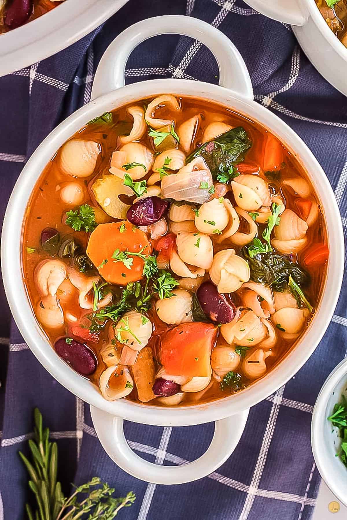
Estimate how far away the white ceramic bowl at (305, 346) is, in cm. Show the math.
Edge pixels: (94, 76), (306, 362)
Actual size ~ 13.4 cm
Size in the image = sqrt((306 - 94)**2 + (362 - 76)**2) = 356 px
Focal length ~ 1370 px
Depth = focal length * actual size / size in the image = 1370 * 13.4 / 356 = 51.6 cm
